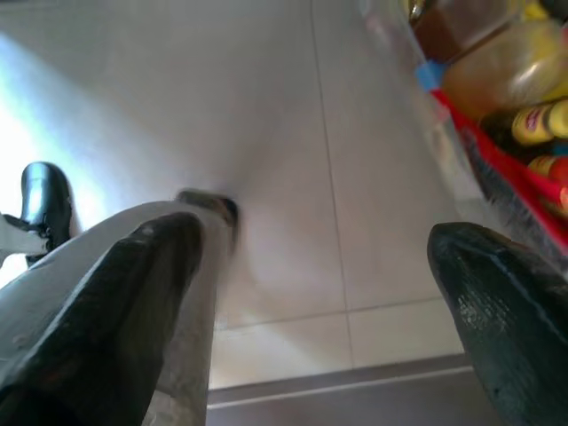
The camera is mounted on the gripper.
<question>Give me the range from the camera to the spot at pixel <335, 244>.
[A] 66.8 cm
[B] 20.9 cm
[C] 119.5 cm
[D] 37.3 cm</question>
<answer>A</answer>
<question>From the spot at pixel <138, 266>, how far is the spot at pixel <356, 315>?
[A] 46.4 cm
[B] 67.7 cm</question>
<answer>B</answer>
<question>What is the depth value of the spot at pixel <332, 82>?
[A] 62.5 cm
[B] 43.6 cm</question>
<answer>A</answer>
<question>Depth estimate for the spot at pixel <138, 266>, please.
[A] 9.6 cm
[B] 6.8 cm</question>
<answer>B</answer>
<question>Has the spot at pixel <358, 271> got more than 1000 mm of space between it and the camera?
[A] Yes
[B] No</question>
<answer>B</answer>
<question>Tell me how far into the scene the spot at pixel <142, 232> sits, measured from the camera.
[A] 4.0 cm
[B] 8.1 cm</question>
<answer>B</answer>
